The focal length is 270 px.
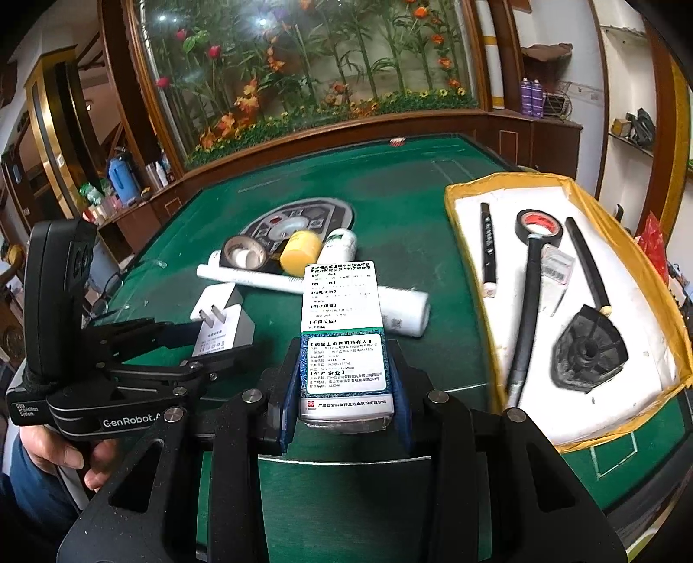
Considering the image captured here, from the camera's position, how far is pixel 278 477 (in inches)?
5.51

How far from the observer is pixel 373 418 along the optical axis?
0.086m

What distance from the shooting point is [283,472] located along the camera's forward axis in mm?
143

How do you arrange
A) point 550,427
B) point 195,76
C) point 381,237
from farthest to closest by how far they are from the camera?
point 195,76 > point 381,237 > point 550,427

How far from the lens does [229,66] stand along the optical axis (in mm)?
947

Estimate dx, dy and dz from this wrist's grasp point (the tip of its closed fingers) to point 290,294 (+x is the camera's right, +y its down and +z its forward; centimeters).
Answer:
(-5.5, -2.6, 14.1)

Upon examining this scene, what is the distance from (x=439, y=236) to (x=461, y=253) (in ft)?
0.199

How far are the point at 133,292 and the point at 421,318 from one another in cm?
46.3

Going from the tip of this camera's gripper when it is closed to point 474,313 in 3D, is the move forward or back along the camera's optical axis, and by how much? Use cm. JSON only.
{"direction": "forward", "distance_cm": 7.2}

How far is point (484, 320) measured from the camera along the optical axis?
0.495 ft

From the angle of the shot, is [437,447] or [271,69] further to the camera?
[271,69]

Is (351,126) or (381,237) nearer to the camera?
(381,237)

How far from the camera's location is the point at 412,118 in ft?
3.594

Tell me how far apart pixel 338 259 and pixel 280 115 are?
1.303 metres

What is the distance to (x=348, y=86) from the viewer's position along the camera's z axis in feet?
3.547

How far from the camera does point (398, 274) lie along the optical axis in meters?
0.260

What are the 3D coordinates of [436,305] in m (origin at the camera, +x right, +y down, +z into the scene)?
(0.080, 0.019, 0.221)

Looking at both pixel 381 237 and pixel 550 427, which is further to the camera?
pixel 381 237

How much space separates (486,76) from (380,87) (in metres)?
0.573

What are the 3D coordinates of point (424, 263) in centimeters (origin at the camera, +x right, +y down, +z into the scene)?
(8.3, -2.0, 26.3)

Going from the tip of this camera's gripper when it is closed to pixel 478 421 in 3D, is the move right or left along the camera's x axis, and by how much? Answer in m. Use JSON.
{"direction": "right", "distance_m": 0.040}

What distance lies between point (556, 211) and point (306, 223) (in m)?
0.339

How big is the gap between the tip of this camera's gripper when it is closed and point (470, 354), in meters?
0.107

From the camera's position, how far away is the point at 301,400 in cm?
9.2

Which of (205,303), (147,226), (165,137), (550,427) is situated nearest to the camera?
(550,427)

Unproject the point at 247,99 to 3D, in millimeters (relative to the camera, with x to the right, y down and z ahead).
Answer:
(-496, -952, 1077)

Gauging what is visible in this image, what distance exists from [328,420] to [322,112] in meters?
1.423
